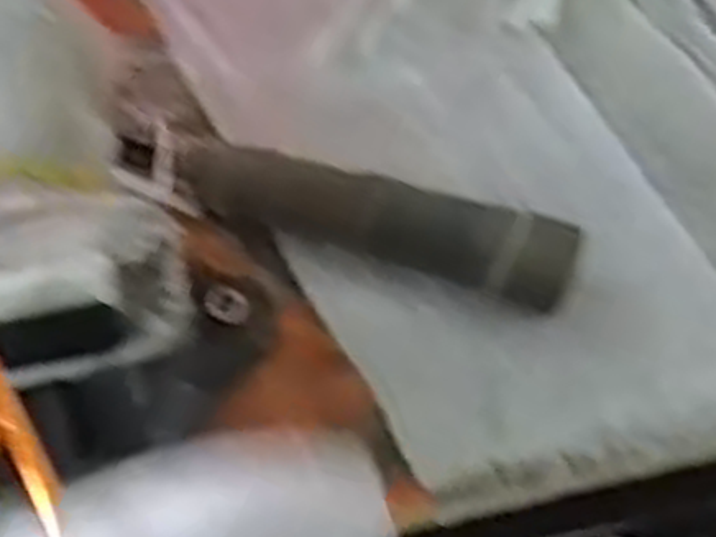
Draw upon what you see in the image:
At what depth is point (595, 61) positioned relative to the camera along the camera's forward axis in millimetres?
449

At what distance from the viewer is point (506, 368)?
0.391 meters

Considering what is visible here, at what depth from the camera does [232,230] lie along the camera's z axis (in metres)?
0.415

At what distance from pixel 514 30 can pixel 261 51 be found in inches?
3.59

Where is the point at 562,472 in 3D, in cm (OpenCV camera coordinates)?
(6.2, 6.2, 37.6)

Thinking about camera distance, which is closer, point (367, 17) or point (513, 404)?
point (513, 404)

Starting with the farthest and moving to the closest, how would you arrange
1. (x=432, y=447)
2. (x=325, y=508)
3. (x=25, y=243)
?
(x=432, y=447), (x=25, y=243), (x=325, y=508)

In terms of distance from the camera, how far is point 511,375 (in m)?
0.390

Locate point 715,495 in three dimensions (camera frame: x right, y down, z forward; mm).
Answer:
(343, 218, 1193)

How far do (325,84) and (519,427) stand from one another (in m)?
0.144

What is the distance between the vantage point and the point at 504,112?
43.9cm

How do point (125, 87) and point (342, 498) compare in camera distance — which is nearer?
point (342, 498)

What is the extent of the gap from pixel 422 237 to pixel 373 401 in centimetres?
5.4

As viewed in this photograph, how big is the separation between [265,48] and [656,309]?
0.166 meters

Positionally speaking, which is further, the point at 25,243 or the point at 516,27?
the point at 516,27

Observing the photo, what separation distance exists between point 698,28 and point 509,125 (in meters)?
0.084

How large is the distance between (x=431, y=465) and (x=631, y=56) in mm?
173

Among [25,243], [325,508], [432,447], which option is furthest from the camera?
[432,447]

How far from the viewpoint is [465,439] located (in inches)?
14.85

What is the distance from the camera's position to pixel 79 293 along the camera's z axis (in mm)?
254

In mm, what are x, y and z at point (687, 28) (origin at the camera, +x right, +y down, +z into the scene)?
(120, -87, 459)

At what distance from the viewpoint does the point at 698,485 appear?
1.190 metres

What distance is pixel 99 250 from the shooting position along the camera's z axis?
10.31 inches
